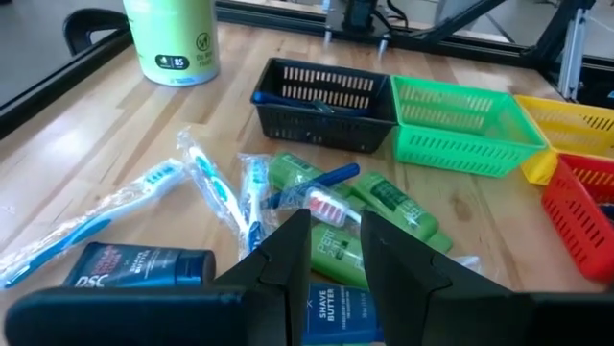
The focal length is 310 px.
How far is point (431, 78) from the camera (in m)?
0.533
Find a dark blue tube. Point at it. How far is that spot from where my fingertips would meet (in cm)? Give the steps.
Where the fingertips would meet: pixel (337, 229), depth ≈ 11.0 cm
Dark blue tube: pixel (144, 267), depth ≈ 21.3 cm
Forward = object depth − fingertip depth = 21.3 − 11.0 = 10.3 cm
Right of the fingertips ≈ -12.4 cm
Down from the fingertips ≈ 4.5 cm
Distance = √(forward² + right² + down²) = √(10.3² + (-12.4)² + 4.5²) = 16.7 cm
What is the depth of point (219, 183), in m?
0.285
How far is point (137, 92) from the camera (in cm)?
40.0
